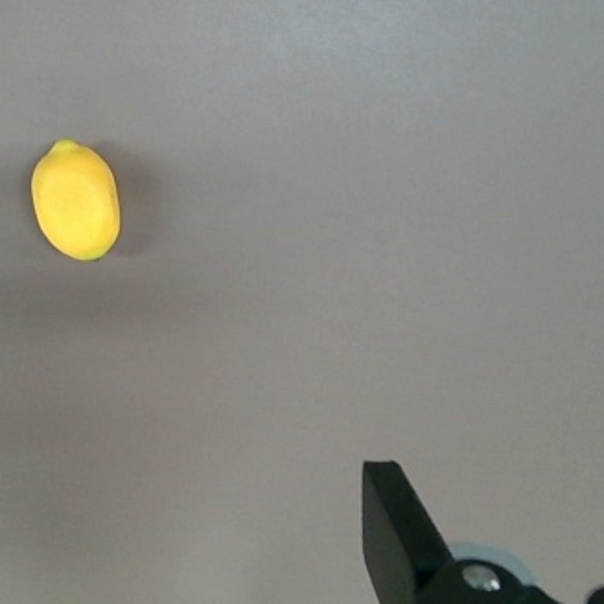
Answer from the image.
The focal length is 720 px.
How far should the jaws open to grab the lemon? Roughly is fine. about 0.06 metres
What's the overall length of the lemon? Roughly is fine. about 0.09 metres
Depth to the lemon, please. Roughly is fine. about 0.51 metres
